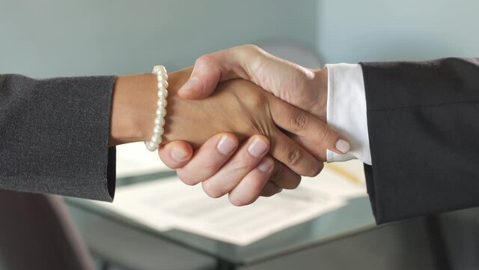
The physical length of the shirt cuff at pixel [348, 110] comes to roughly eight centimetres.
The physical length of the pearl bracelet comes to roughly seven centimetres.
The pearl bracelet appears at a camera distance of seventy-eight centimetres.
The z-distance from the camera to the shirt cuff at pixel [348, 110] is eighty centimetres.
